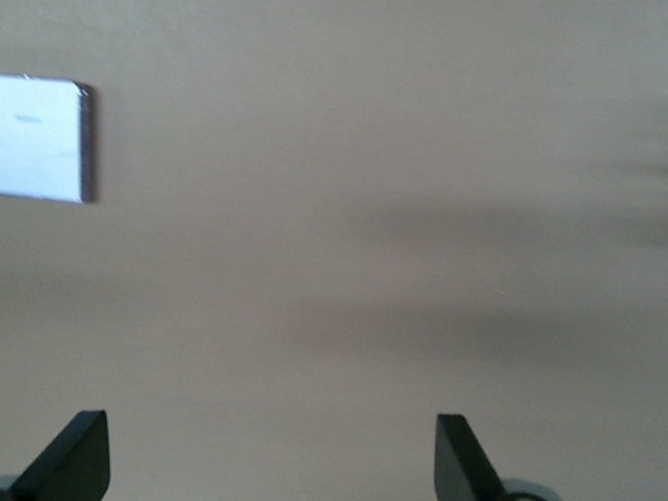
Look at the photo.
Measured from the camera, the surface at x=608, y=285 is 41.5 centimetres away.
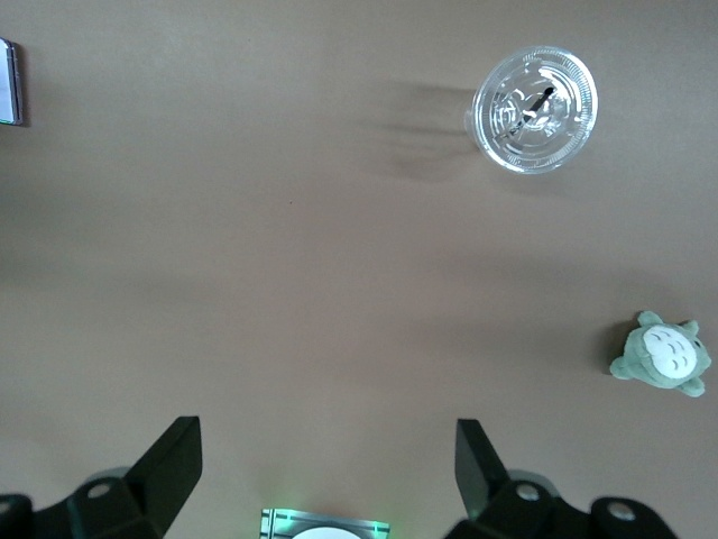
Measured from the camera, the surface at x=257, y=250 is 53.1 centimetres away.
